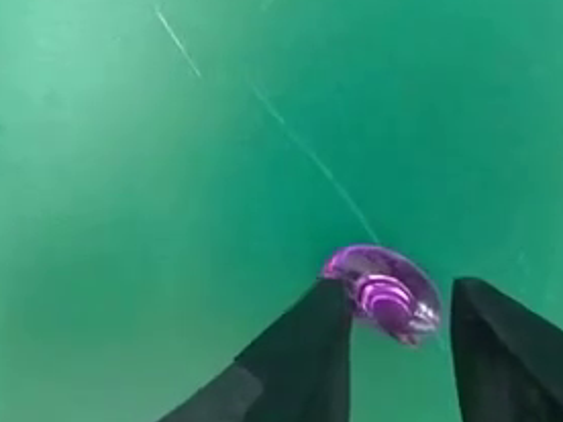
How much distance separates the camera from the point at (351,139)? Tell me briefly. -> I'd say 0.116 m.
Find the depth of the small translucent purple trinket located at (380,292). Tell me briefly. -> It's roughly 0.115 m from the lens.
Along the viewing direction, how far away is the point at (37,353)? Tell me briefly. -> It's roughly 0.120 m from the lens.
What's the difference between how far the point at (355,227) is and how far the point at (294,390) is from the camera? Tell me briefly. -> 0.050 m, approximately.
